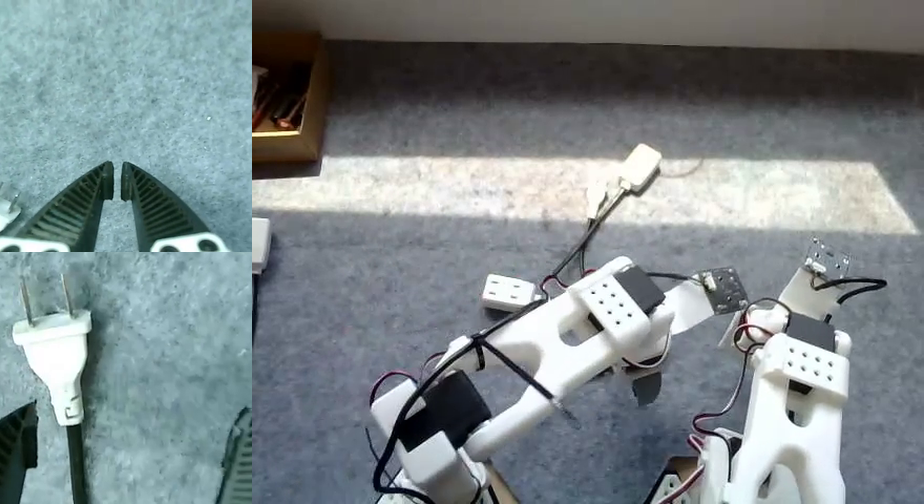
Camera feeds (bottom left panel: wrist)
Q: How far is the surface at <106, 263> from where the picture was taken? I need it in mm. A rough figure will do.
A: 115mm.
Q: What's the z-distance of the surface at <223, 360> from the camera? I need it in mm. A rough figure will do.
A: 133mm.
Q: At what distance from the camera does the white two-prong plug at pixel <55, 350> appear? I need it in mm. A rough figure will do.
A: 121mm.
Q: Determine whether the surface at <80, 260> is positioned at a distance of less than 79mm from the camera.
A: No.
Q: Depth of the surface at <6, 370> from the viewer? I need it in mm. A rough figure will do.
A: 128mm.
Q: Tell me the distance from the camera to the surface at <30, 301>. I need it in mm. A rough figure will do.
A: 118mm.
Q: How far off is the surface at <106, 263> from the white two-prong plug at pixel <55, 350>? I need it in mm. A rough figure will do.
A: 29mm.
